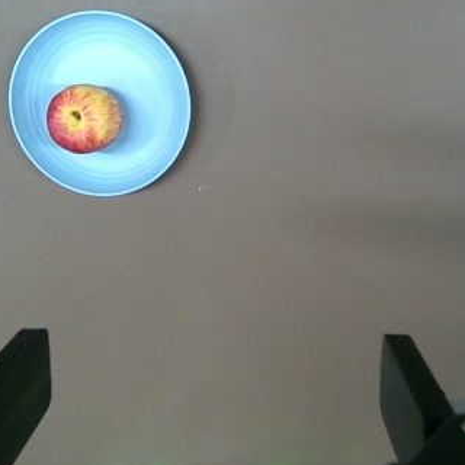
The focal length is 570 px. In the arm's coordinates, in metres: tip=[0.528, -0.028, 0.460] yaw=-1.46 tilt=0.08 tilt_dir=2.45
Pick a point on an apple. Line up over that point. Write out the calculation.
Apple: at (83, 112)
Where the gripper would land: (266, 150)
Error right in the image ~ -0.181 m
Error up in the image ~ 0.050 m
Image right, in the arm's axes = (cos(yaw), sin(yaw)) = (cos(-1.46), sin(-1.46)) = (0.111, -0.994)
Image up, in the arm's axes = (-sin(yaw), cos(yaw)) = (0.994, 0.111)
Move = error right * image right + error up * image up = -0.181 * (0.111, -0.994) + 0.050 * (0.994, 0.111) = (0.030, 0.185) m
New position = tip + move = (0.528, -0.028) + (0.030, 0.185) = (0.558, 0.157) m
Length of the move = sqrt(0.030**2 + 0.185**2) = 0.187 m
Lined up to begin with (within 0.02 m)? 0.187 >= 0.02, so no
